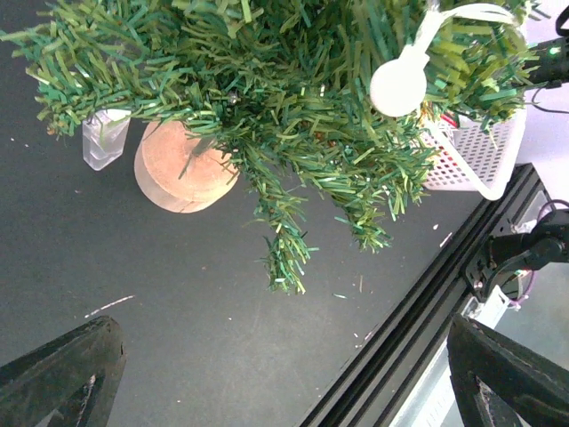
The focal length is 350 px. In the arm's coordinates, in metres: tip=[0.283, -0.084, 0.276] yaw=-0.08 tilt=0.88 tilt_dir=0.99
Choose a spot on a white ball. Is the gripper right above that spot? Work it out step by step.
White ball: at (397, 88)
Where the gripper would land: (144, 324)
Error right in the image ≈ 0.017 m
Error up in the image ≈ 0.066 m
Image right, in the arm's axes = (cos(yaw), sin(yaw)) = (cos(-0.08), sin(-0.08)) = (0.997, -0.080)
Image up, in the arm's axes = (-sin(yaw), cos(yaw)) = (0.080, 0.997)
Move = error right * image right + error up * image up = 0.017 * (0.997, -0.080) + 0.066 * (0.080, 0.997) = (0.022, 0.064) m
New position = tip + move = (0.283, -0.084) + (0.022, 0.064) = (0.305, -0.020) m
Length of the move = sqrt(0.022^2 + 0.064^2) = 0.068 m
Lined up (within 0.02 m)? 0.068 >= 0.02, so no
